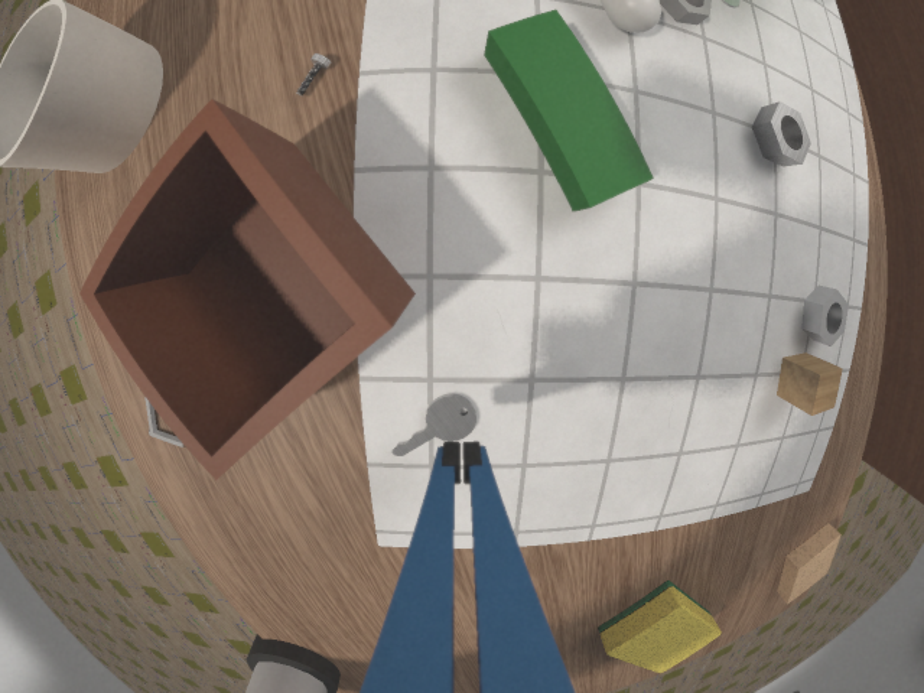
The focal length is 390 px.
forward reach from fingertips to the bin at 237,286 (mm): 35
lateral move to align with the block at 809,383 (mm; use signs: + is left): -203
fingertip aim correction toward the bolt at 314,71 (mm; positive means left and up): (67, 163)
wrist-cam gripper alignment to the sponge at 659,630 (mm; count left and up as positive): (-149, -183)
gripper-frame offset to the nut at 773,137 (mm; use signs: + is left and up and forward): (-166, 149, 29)
